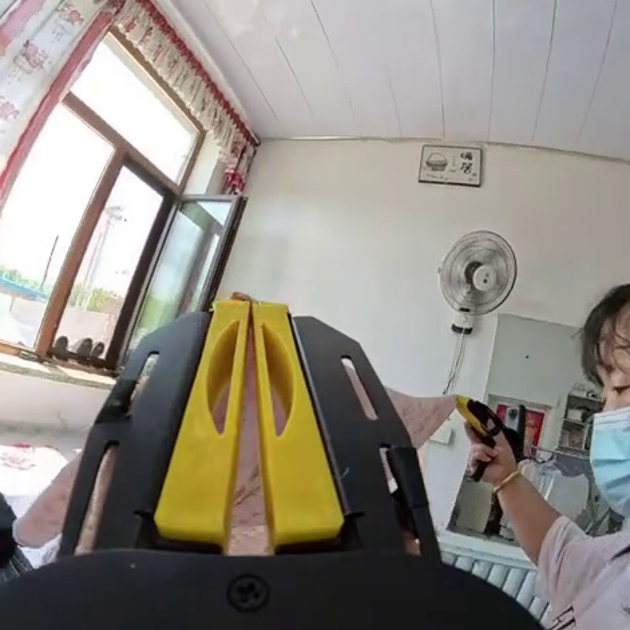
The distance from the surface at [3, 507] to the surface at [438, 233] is 2.54 metres.
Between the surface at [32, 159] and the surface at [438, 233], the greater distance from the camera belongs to the surface at [438, 233].
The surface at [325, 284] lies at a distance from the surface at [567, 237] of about 1.67 metres.
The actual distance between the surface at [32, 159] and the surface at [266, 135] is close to 1.94 metres.
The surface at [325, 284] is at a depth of 2.47 metres.
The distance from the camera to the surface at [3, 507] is 0.51 metres.
